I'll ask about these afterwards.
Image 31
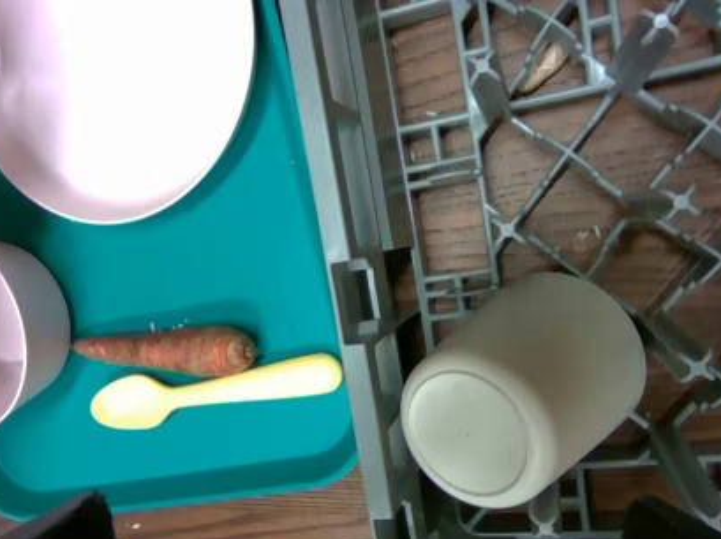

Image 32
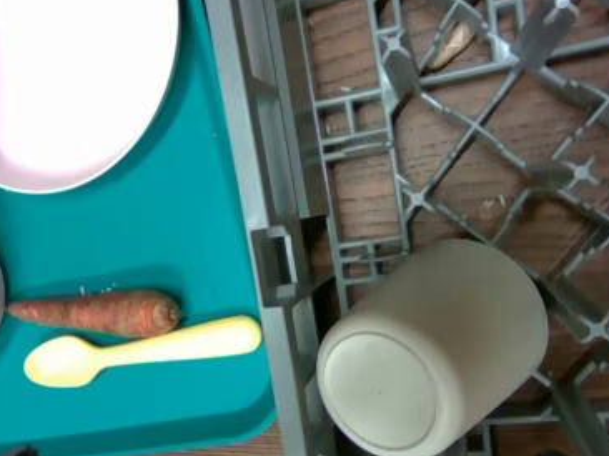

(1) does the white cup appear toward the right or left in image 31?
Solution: right
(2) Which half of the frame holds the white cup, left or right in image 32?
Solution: right
